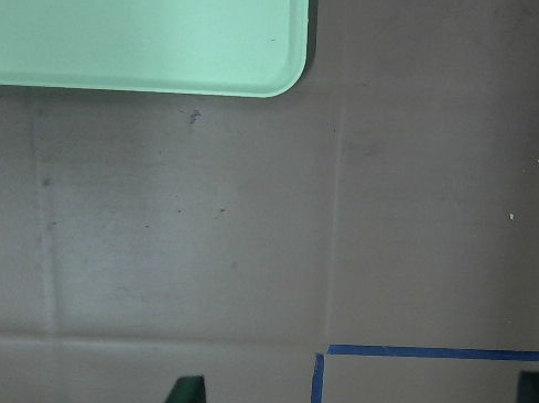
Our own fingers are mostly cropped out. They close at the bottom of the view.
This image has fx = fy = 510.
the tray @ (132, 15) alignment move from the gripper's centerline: 16.1 cm left / 17.8 cm up
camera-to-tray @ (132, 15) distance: 39.9 cm
